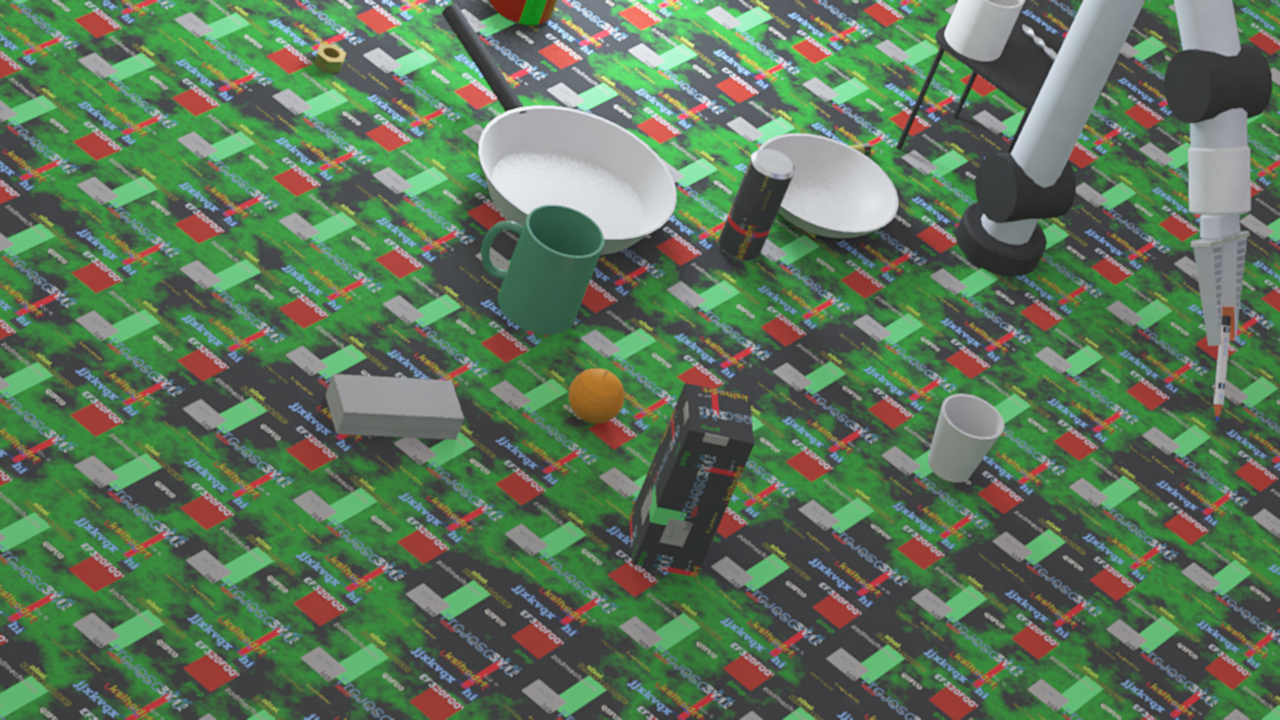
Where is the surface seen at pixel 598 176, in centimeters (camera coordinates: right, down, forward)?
(-4.9, -21.7, 479.6)

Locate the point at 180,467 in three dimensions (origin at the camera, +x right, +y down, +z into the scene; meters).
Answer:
(-0.475, 0.111, 4.196)

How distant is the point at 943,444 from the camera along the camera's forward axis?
4.54 meters

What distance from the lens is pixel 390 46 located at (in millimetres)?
4873

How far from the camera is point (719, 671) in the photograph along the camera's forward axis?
421.2cm

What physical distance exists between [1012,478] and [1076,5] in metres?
1.03

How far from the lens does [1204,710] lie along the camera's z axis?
440.4 centimetres

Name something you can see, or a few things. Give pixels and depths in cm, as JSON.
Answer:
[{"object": "cup", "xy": [963, 436], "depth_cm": 451.7}, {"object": "bowl", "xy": [833, 187], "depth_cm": 492.3}]

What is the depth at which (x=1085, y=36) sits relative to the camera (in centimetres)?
470.9

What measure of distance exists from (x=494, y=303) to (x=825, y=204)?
20.73 inches

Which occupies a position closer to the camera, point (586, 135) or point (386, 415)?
point (386, 415)

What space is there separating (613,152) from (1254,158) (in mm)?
950

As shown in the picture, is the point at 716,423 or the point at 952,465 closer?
the point at 716,423

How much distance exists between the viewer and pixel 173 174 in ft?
14.96

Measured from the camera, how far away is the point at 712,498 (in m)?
4.24

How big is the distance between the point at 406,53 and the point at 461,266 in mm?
391

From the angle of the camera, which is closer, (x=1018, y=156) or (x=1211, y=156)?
(x=1211, y=156)

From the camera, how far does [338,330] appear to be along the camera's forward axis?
444.1 cm
